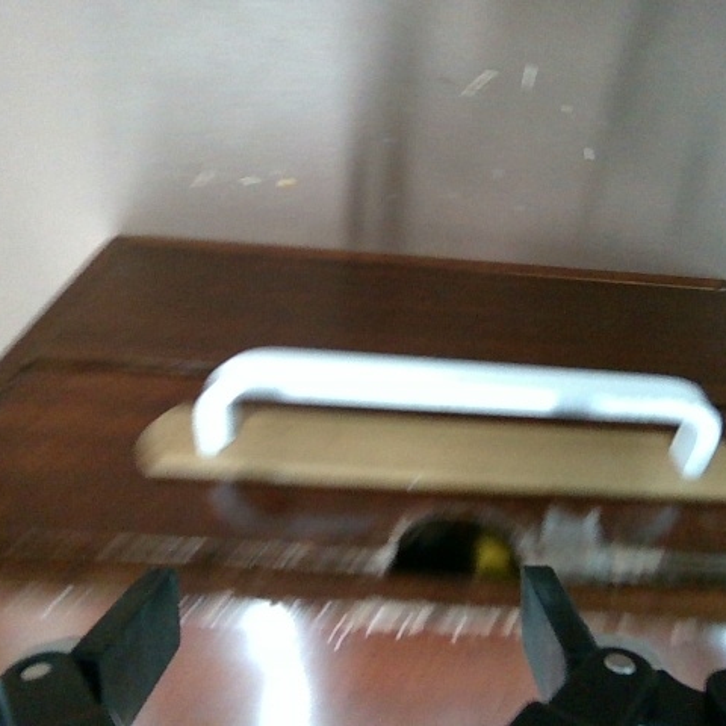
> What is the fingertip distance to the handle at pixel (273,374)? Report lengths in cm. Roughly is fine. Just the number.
7
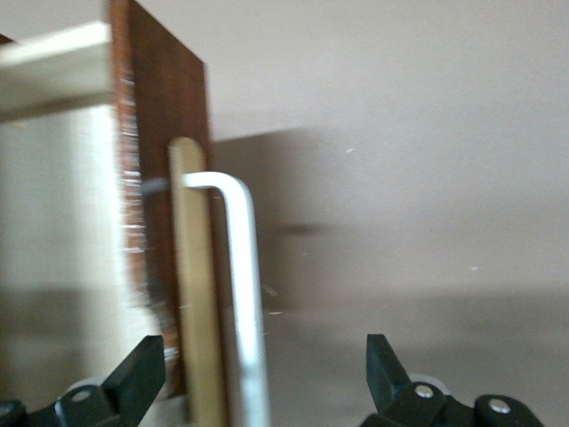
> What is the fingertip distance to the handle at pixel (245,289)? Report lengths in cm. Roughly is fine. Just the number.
3
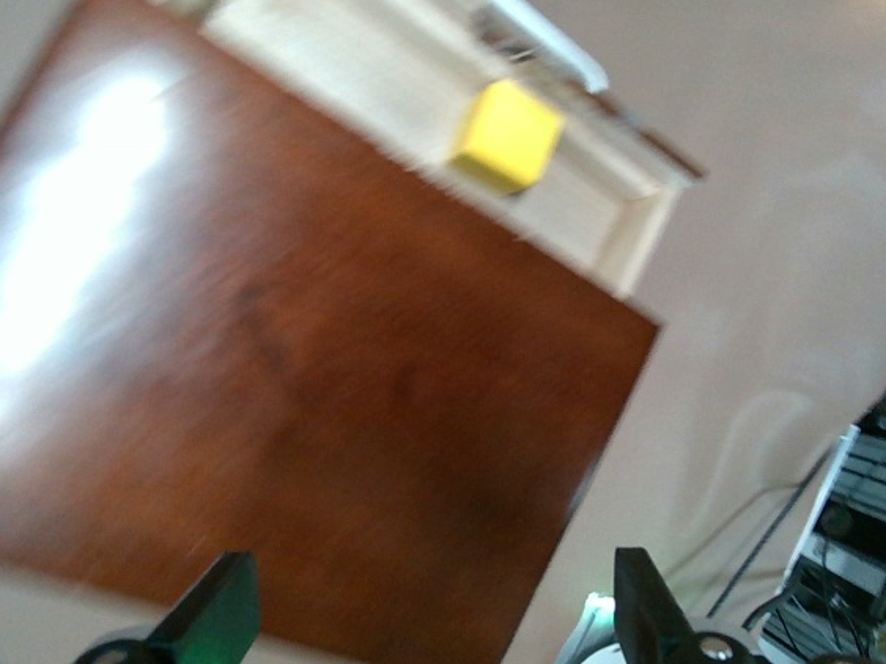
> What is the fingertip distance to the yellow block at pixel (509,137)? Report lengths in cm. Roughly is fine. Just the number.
29
